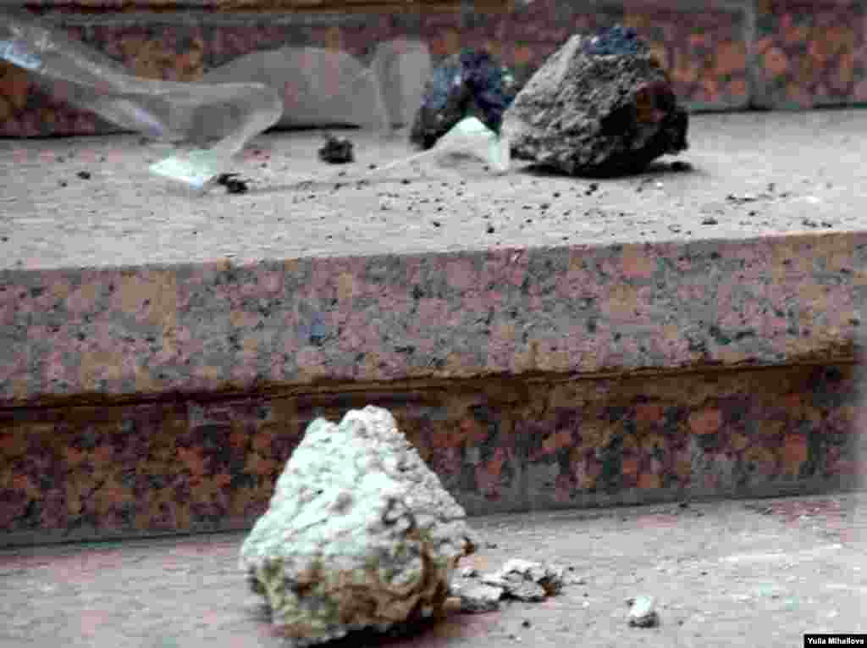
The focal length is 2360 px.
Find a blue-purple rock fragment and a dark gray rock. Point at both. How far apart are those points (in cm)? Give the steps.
Blue-purple rock fragment: pixel (463, 96), depth ≈ 152.9 cm
Dark gray rock: pixel (598, 108), depth ≈ 142.3 cm
Offset across the image ≈ 8.2 cm
Depth offset = 152.9 - 142.3 = 10.6 cm
Distance = sqrt(offset across the image^2 + depth offset^2) = sqrt(8.2^2 + 10.6^2) = 13.4 cm
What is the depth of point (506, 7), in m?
1.662
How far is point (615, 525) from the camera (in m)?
1.222
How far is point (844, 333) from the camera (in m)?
1.227
